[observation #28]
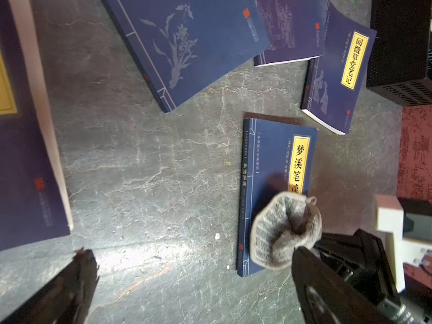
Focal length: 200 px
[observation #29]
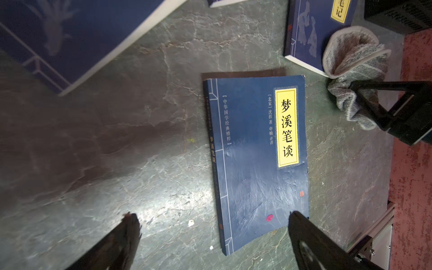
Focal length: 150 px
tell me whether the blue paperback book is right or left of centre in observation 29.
Left
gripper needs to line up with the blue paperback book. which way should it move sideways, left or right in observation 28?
Right
